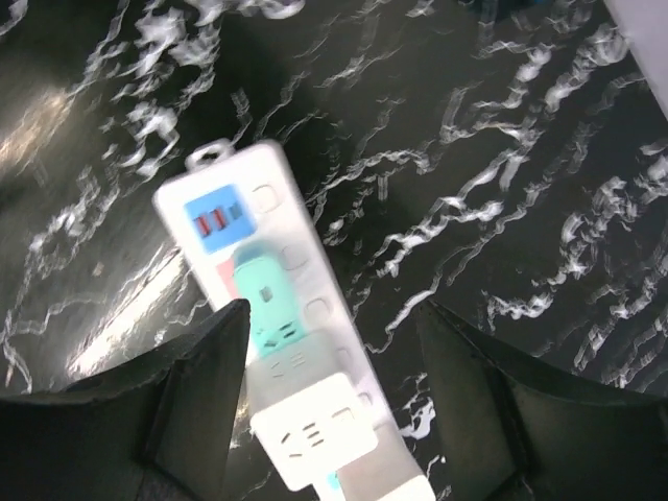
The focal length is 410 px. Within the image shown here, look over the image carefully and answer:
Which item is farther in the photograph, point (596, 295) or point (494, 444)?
point (596, 295)

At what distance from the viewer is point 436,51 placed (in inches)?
11.60

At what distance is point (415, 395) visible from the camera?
35.4 cm

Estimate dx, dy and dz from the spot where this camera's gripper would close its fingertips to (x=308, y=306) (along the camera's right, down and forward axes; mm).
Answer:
(-18, 15, 127)

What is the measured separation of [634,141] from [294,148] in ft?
1.01

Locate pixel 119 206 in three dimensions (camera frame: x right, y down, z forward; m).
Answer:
(-0.139, -0.031, 0.259)

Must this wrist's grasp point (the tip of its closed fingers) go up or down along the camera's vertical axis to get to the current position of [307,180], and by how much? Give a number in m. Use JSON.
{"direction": "up", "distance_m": 0.072}

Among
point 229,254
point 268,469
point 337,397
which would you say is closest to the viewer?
point 337,397

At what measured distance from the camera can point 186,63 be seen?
25.2 cm

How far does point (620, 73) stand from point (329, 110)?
0.847ft

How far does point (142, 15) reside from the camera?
0.788 feet

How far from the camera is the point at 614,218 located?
1.228 ft

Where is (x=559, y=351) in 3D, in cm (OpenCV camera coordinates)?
(21.4, 9.3, 39.1)

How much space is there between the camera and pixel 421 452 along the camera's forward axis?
37.0 centimetres

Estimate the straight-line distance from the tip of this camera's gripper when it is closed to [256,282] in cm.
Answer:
8.3

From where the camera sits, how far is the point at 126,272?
10.57 inches

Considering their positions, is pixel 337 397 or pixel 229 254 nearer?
pixel 337 397

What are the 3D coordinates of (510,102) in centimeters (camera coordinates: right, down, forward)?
(13.6, -12.0, 32.0)

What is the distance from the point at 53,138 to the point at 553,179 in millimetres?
369

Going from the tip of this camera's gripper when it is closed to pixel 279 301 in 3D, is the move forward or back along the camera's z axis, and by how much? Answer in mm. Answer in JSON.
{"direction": "forward", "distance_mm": 77}

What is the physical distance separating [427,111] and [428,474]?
321 millimetres

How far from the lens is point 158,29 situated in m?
0.24

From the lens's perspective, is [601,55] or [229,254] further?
[601,55]

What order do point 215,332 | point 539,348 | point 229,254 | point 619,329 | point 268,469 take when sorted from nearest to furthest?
point 215,332, point 229,254, point 268,469, point 539,348, point 619,329

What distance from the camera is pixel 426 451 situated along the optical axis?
371mm

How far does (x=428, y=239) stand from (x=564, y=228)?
13.4 centimetres

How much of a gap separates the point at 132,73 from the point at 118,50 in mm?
14
